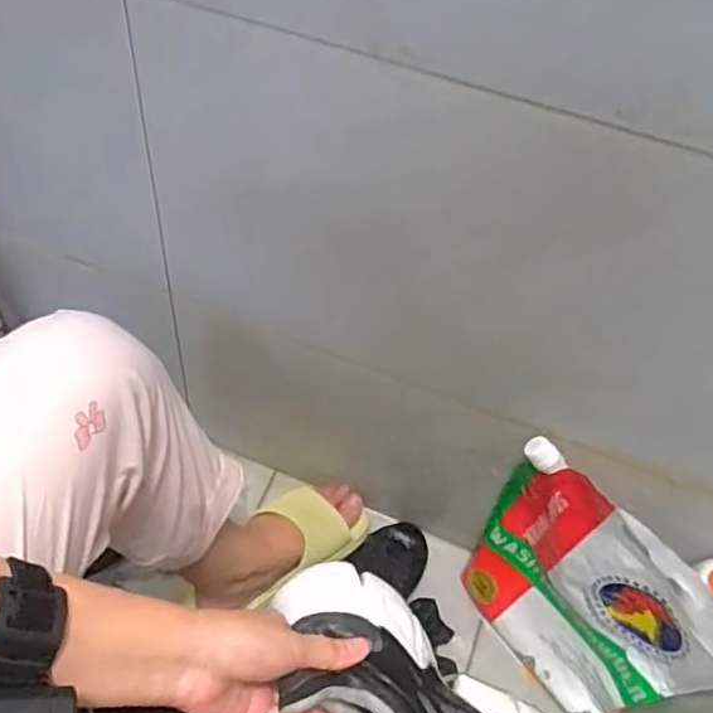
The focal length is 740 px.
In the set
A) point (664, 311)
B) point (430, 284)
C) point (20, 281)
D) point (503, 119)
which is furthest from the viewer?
point (20, 281)

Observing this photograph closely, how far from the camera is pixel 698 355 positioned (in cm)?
55.8

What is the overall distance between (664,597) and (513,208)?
372 mm

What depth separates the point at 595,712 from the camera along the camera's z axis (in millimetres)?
785

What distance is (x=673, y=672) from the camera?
695mm

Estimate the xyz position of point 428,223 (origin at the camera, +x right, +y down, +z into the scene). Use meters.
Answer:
(0.051, -0.095, 0.564)

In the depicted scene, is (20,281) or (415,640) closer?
(415,640)

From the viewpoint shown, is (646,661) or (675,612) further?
(646,661)

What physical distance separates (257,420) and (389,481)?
0.580ft

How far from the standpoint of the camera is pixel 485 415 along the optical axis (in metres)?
0.686

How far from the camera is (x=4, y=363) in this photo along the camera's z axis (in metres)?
0.439

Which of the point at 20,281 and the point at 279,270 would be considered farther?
the point at 20,281

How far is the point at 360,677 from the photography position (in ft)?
1.504

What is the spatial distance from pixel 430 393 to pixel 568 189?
252mm

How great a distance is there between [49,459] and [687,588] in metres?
0.508

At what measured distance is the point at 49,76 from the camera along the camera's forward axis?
0.605 meters

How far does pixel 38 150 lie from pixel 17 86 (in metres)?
0.062

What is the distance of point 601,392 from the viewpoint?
2.018 ft

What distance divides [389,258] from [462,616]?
49.2 cm

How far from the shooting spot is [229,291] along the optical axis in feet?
2.296

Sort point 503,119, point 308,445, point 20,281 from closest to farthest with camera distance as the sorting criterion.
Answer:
point 503,119 → point 20,281 → point 308,445

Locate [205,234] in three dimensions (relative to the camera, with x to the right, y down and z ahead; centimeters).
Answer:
(-13.6, -10.6, 66.0)

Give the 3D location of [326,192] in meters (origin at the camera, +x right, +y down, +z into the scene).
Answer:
(-0.026, -0.125, 0.590)
